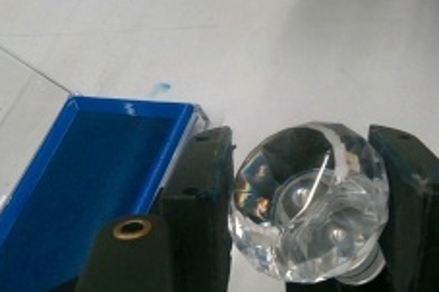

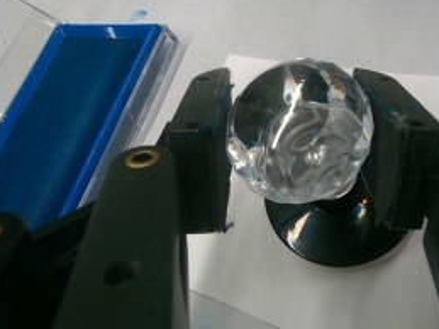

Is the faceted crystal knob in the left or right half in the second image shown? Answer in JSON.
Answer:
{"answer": "right"}
